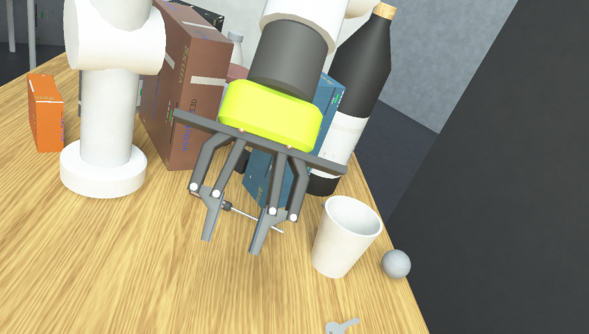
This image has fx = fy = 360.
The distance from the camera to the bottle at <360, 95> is 53 cm.
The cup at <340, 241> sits 43 cm from the camera.
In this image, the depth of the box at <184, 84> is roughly 47 cm.
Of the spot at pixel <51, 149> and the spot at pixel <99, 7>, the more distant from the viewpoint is the spot at pixel <51, 149>.
